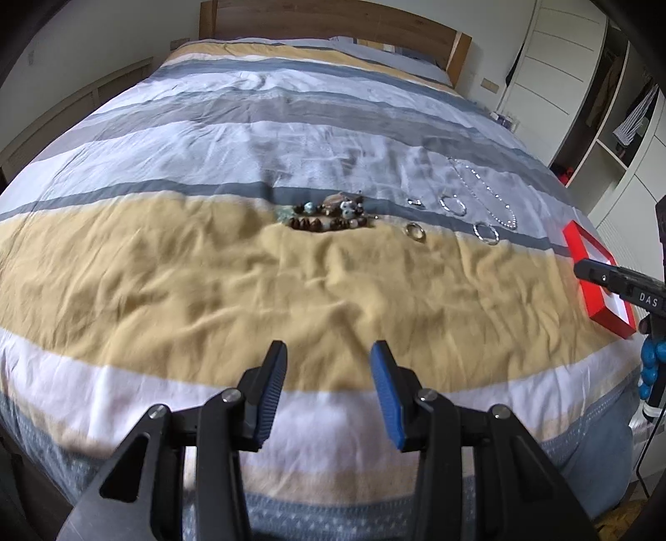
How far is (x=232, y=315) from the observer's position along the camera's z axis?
156 mm

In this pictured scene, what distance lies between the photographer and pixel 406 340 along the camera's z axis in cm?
17.4

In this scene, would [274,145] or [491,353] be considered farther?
[274,145]

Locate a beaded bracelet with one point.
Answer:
(328, 217)

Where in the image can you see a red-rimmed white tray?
(600,300)

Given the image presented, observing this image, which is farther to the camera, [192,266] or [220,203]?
[220,203]

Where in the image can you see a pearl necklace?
[483, 187]

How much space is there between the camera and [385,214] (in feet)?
0.83

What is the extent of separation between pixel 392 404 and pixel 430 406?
0.042 ft

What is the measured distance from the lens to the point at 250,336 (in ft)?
0.49

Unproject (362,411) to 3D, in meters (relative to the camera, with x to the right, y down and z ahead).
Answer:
(0.019, 0.078, 0.138)

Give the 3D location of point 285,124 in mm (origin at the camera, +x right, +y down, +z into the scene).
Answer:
(-69, -242, 341)

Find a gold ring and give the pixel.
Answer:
(415, 231)

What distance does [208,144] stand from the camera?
0.917 feet

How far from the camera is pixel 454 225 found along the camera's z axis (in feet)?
0.90

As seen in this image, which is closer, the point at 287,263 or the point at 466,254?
the point at 287,263

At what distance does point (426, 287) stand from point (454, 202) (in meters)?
0.17

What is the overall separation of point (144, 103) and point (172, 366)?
705 mm

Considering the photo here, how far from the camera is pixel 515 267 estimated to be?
255 millimetres

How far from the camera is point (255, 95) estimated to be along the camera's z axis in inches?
17.14

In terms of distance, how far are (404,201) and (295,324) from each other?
0.652ft
